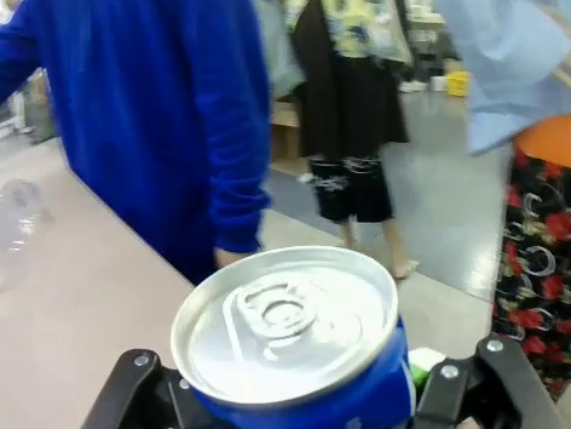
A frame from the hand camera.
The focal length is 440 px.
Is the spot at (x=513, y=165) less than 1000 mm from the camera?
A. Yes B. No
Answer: A. Yes
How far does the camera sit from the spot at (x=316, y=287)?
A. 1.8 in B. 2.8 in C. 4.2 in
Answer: C. 4.2 in
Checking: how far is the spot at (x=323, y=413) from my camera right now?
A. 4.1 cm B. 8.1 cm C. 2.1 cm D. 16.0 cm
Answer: B. 8.1 cm
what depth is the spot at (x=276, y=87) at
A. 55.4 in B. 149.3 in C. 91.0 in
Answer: A. 55.4 in
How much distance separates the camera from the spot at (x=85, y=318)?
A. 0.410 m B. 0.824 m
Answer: A. 0.410 m
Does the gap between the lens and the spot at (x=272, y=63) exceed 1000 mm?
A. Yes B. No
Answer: A. Yes
